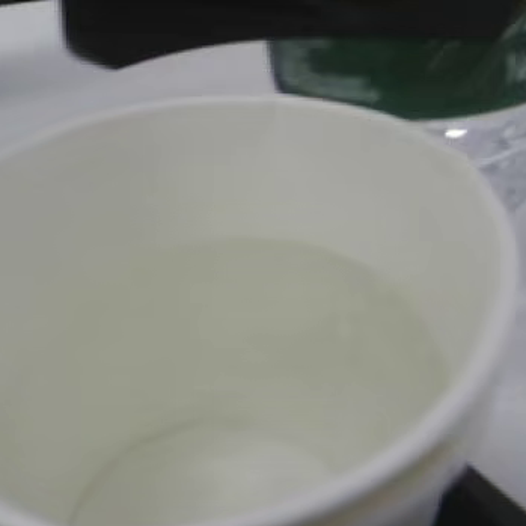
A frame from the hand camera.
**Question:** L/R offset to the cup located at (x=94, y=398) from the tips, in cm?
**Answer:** 2.2 centimeters to the left

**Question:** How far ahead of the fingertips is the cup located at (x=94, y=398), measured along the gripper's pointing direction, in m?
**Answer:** 0.012 meters

